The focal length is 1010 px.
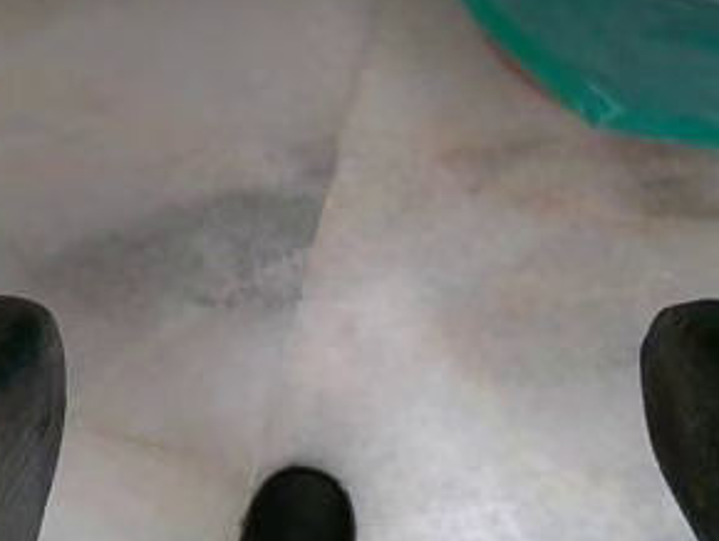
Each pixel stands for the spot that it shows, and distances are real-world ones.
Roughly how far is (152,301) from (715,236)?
35.9 cm

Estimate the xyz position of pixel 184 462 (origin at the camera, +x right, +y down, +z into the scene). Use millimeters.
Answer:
(-113, 124, 635)

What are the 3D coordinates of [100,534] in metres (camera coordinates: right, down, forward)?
(-0.166, 0.171, 0.628)

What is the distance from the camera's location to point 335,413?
642 millimetres

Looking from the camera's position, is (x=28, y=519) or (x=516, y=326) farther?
(x=516, y=326)

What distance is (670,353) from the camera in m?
0.102

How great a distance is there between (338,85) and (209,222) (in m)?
0.125

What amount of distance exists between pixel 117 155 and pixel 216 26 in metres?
0.111

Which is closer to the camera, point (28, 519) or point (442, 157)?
point (28, 519)

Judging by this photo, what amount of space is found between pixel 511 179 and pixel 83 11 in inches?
12.24

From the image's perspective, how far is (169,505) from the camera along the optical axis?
631 mm

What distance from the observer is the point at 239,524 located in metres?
0.632

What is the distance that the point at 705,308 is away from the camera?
0.332 feet

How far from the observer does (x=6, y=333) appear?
85mm

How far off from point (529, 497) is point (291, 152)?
26.4 centimetres

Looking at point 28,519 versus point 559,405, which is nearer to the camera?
point 28,519

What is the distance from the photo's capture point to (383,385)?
645 millimetres

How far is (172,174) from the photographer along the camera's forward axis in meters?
0.658

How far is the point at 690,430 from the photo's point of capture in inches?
3.84

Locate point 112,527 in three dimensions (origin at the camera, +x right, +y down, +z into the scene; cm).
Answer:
(-15.8, 16.6, 62.8)

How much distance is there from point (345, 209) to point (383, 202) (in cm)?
2.4
